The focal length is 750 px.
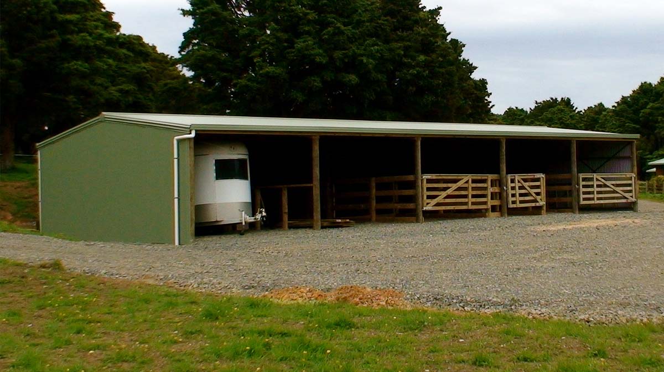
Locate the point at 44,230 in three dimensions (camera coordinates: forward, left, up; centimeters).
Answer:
(2208, 850, -132)

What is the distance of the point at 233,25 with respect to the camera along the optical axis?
124ft

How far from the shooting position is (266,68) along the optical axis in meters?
34.6

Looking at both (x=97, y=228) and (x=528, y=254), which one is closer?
(x=528, y=254)

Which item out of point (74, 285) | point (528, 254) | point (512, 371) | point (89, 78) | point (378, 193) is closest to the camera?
point (512, 371)

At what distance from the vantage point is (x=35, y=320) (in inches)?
301

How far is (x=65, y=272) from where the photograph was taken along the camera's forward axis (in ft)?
34.9

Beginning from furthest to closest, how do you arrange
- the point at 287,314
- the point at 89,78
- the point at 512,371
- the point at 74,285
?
the point at 89,78 > the point at 74,285 > the point at 287,314 > the point at 512,371

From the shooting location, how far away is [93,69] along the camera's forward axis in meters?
34.1

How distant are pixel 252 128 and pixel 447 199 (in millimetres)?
7624

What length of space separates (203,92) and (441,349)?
32.4m

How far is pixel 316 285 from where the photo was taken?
33.8 ft

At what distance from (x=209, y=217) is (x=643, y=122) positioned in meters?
57.3

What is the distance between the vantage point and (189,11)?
38.4 m

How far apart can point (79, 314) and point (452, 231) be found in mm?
12369

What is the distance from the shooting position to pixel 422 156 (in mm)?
30016

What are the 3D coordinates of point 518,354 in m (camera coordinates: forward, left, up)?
(6.33, -1.58, -1.43)

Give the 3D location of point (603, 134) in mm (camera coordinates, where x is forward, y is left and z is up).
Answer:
(26031, -9467, 1805)

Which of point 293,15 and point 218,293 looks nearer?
point 218,293

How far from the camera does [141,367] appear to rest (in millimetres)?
6086

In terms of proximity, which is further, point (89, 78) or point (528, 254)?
point (89, 78)

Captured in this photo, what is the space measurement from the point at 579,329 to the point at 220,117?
19.4m

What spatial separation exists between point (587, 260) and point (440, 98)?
2850 cm
